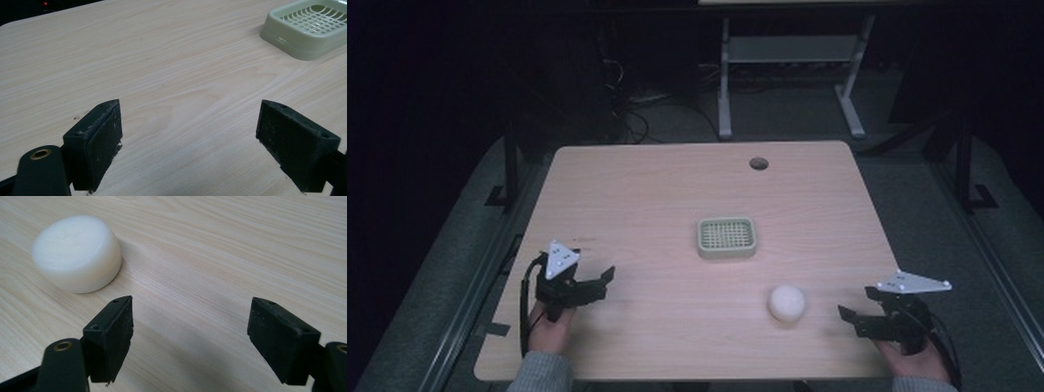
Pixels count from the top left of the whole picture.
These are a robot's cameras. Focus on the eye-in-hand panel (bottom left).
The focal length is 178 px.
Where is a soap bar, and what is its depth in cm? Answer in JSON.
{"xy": [77, 253], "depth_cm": 13.4}
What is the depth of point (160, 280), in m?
0.158
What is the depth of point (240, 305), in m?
0.144
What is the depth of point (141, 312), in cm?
14.4
